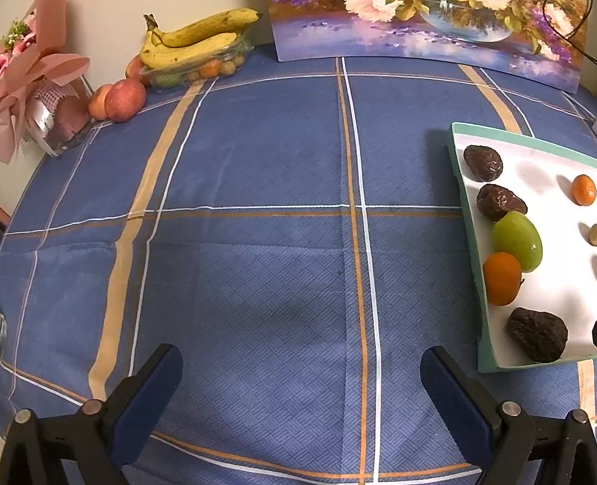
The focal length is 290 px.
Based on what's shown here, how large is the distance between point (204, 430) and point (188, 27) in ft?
1.763

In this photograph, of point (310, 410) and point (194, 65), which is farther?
point (194, 65)

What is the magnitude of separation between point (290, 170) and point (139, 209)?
0.560ft

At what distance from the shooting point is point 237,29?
35.7 centimetres

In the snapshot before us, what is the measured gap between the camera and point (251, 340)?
0.657 feet

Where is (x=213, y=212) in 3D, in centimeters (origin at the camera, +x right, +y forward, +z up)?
(-8.0, 26.1, 2.9)

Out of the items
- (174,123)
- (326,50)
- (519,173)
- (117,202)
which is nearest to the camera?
(519,173)

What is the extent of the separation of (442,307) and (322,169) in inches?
6.40

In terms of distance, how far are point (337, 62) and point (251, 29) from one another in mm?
187

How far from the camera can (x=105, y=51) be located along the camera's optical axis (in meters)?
0.405

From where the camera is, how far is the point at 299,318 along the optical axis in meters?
0.204

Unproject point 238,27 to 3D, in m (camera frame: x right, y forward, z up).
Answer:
(-0.094, 0.353, 0.342)

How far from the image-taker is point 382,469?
14.1cm

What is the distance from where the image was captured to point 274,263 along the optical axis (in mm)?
228

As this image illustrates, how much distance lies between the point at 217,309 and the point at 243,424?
0.092m

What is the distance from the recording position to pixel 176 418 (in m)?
0.175

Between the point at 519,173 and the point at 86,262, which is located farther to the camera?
the point at 86,262

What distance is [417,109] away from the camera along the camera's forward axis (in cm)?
29.2

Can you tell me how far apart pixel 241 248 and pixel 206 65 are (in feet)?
1.108

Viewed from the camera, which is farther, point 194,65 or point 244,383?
point 194,65

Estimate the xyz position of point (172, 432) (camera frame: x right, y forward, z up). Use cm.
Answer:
(-9.8, 16.9, -14.4)

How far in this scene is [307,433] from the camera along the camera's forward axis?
16.2 centimetres

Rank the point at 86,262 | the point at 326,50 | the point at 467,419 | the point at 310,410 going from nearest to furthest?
1. the point at 467,419
2. the point at 310,410
3. the point at 86,262
4. the point at 326,50
